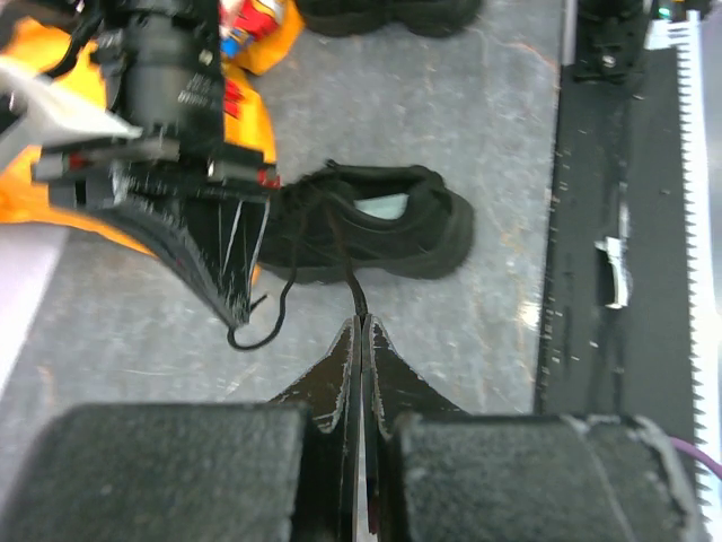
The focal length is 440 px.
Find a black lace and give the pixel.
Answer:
[359, 299]

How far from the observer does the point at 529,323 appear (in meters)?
0.417

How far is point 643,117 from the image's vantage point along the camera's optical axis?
0.443 m

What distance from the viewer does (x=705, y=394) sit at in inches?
13.77

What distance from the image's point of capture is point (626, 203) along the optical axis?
42.0cm

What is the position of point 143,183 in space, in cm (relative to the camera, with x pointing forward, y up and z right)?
(18.9, 3.8, -9.6)

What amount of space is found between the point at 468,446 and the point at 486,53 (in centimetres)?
59.6

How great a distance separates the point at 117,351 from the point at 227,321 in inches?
15.60

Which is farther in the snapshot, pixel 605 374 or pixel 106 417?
pixel 605 374

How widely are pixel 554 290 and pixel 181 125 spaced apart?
351 millimetres

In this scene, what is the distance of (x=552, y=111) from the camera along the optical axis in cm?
48.3

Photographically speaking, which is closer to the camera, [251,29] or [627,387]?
[627,387]

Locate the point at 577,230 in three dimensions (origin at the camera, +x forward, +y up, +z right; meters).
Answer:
(0.430, 0.041, 0.205)

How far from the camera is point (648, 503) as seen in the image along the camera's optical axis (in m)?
0.030

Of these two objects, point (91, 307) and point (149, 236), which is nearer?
point (149, 236)

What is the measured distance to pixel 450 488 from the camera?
3.0 cm

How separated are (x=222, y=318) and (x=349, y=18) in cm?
50.8

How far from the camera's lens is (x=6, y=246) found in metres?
0.637
